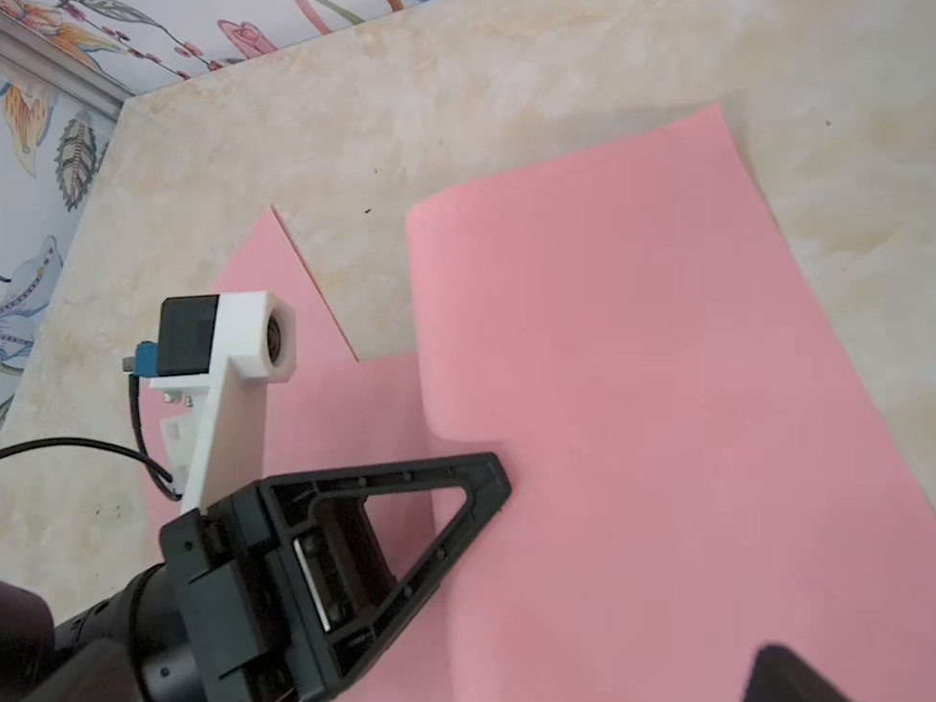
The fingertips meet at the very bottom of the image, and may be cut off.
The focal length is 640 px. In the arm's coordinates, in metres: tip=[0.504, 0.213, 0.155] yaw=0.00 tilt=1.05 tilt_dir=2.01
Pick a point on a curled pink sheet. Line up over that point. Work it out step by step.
Curled pink sheet: pixel (634, 422)
Going straight down, the gripper lands at: (720, 672)
Offset right in the picture ≈ -0.015 m
Offset up in the picture ≈ 0.075 m
Picture right, in the arm's axes = (cos(yaw), sin(yaw)) = (cos(0.00), sin(0.00)) = (1.000, 0.000)
Picture up, in the arm's axes = (-sin(yaw), cos(yaw)) = (0.000, 1.000)
Move = offset right * picture right + offset up * picture up = -0.015 * (1.000, 0.000) + 0.075 * (0.000, 1.000) = (-0.015, 0.075) m
Target = tip + move = (0.504, 0.213) + (-0.015, 0.075) = (0.489, 0.288) m
Length of the move = sqrt((-0.015)^2 + 0.075^2) = 0.076 m
Lined up already (within 0.02 m)? 0.076 >= 0.02, so no
